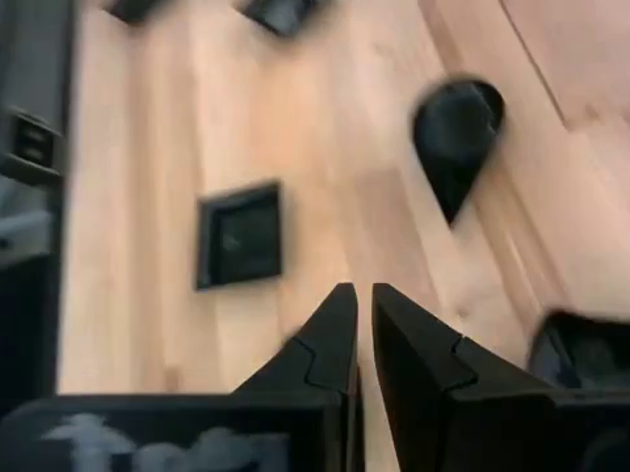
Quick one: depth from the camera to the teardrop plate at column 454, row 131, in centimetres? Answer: ~23.7 cm
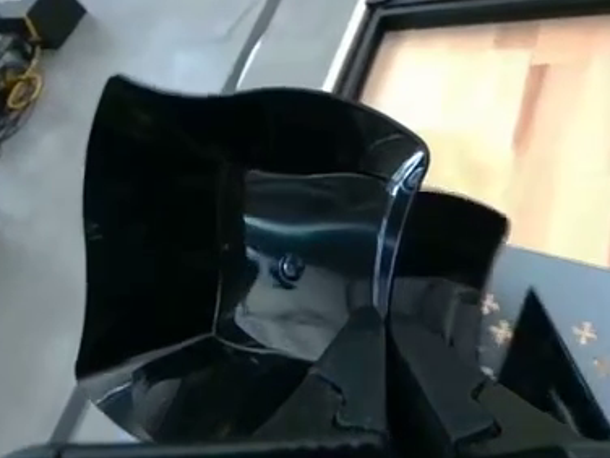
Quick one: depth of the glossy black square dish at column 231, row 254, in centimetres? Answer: ~15.7 cm
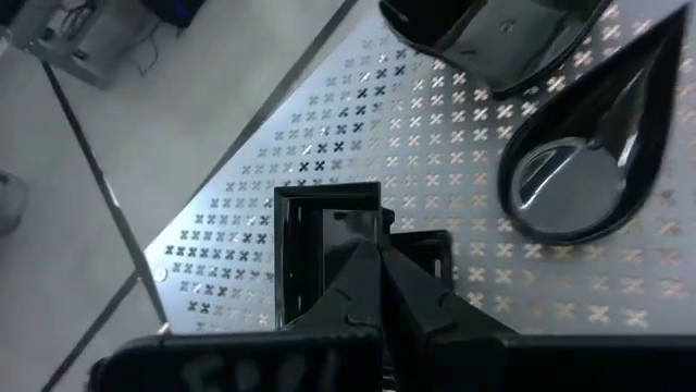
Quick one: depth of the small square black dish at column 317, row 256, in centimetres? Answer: ~14.4 cm
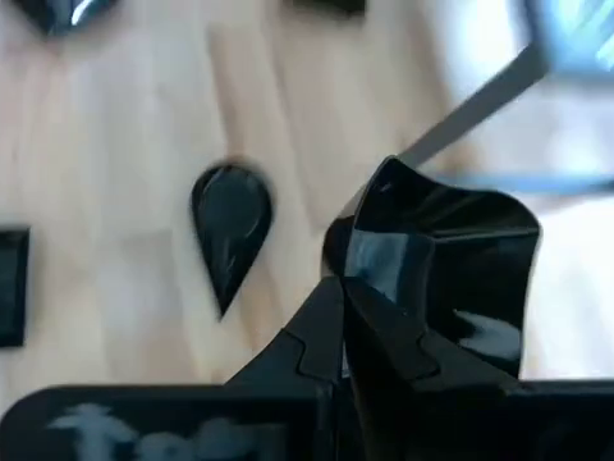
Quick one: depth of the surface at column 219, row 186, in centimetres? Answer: ~27.1 cm
